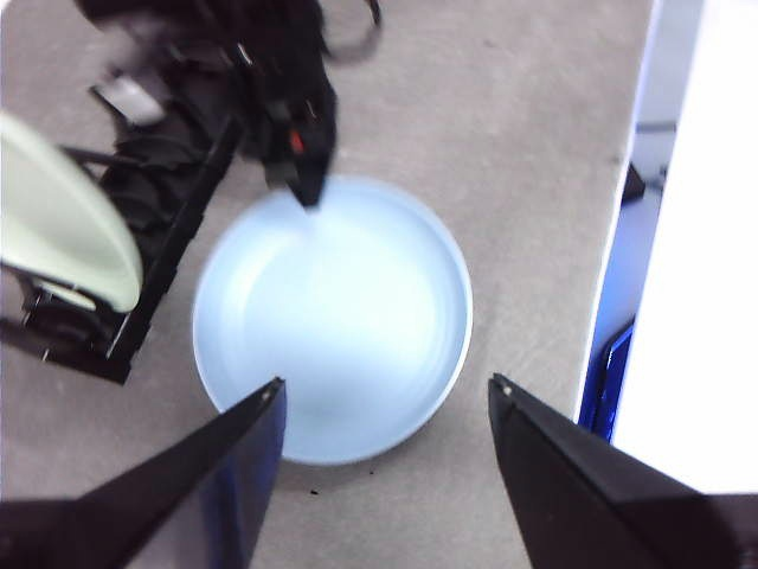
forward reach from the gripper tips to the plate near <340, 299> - 9.9in
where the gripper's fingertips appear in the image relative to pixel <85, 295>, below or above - Below
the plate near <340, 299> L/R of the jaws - Left
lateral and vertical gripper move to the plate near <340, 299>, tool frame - Left by 1.4in / down by 3.0in
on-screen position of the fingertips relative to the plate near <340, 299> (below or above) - Below
